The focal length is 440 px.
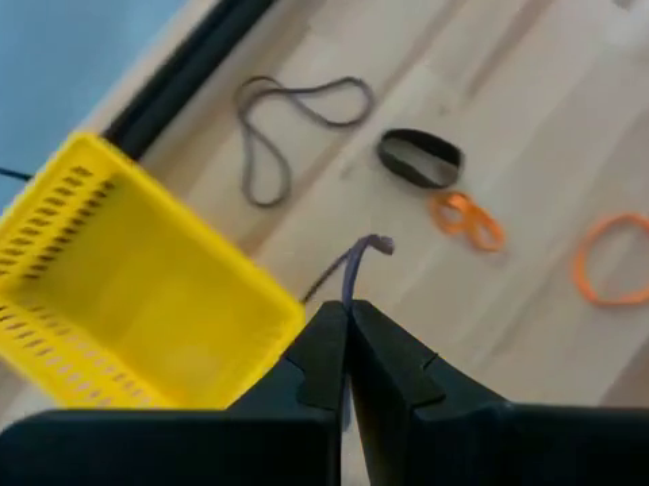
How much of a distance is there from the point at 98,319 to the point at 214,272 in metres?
0.08

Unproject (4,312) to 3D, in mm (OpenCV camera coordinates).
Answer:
(-174, 38, 230)

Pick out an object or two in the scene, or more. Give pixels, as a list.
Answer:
- thin olive-tan band (350,276)

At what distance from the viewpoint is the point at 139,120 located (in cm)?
25.7

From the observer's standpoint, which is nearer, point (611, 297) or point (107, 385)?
point (107, 385)

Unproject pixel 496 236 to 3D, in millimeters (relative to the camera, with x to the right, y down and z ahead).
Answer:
(107, -4, 277)

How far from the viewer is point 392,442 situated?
6.8cm

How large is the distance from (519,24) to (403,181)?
0.13 meters

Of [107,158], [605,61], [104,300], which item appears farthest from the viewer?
[605,61]

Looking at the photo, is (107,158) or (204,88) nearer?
(107,158)

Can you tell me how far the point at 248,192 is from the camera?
0.28m

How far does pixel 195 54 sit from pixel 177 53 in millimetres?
10

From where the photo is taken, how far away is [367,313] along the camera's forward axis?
0.317ft

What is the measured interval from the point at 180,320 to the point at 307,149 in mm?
133

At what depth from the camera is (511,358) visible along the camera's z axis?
274mm

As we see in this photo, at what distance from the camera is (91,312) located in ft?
0.86

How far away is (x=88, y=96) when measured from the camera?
975 mm

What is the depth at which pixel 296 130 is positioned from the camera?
27.9cm
